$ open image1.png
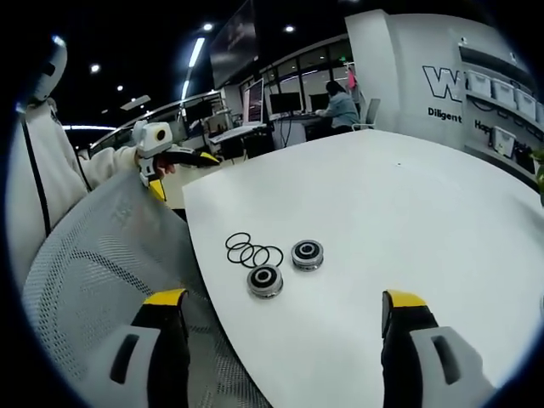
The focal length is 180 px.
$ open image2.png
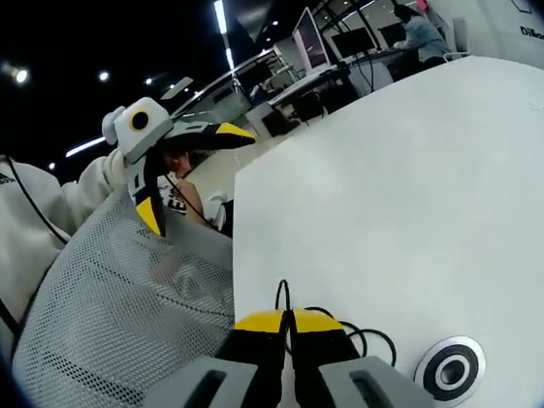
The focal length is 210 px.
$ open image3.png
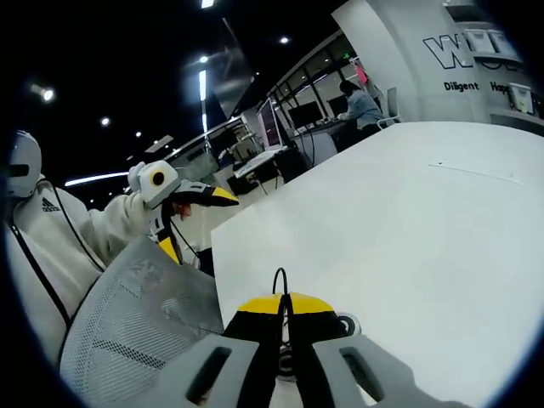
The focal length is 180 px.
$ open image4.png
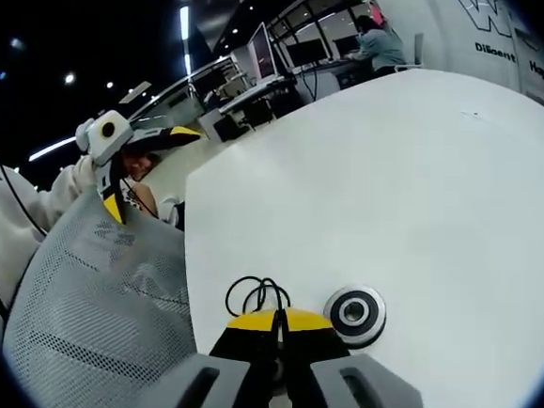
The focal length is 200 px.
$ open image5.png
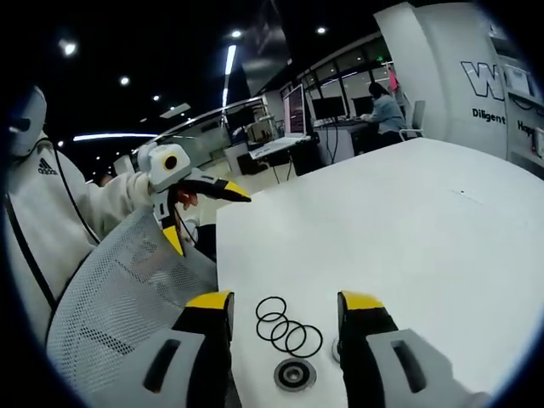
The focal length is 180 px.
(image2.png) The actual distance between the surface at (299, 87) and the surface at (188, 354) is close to 27.8 in.
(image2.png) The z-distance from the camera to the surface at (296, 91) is 23.6 in.
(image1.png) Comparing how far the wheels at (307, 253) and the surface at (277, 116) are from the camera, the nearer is the wheels at (307, 253).
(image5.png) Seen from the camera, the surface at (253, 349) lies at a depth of 6.7 in.
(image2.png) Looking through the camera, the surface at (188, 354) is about 5.5 in away.
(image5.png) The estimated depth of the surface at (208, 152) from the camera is 182.9 in.
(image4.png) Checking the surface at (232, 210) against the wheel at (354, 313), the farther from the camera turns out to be the surface at (232, 210).
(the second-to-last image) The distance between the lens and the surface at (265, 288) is 6.5 in.
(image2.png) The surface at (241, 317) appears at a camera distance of 6.9 in.
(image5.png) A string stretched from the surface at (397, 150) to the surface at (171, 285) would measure 36.0 in.
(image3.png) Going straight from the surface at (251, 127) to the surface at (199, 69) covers 100.4 in.
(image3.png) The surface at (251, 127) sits 180.9 in from the camera.
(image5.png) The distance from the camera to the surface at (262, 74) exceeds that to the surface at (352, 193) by 9.4 in.
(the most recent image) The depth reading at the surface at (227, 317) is 3.2 in.
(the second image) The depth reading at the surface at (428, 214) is 5.5 in.
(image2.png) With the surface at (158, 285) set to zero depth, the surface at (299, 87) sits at 16.2 in.
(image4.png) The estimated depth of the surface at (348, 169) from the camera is 9.7 in.
